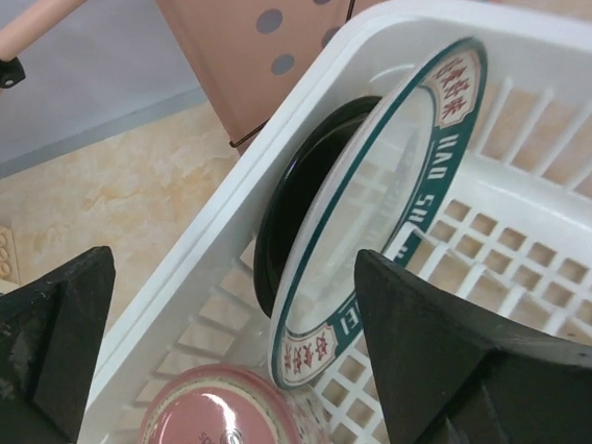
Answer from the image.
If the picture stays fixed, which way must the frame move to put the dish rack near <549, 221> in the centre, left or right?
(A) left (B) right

(B) right

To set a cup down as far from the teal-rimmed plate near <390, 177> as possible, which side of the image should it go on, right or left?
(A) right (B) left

(B) left

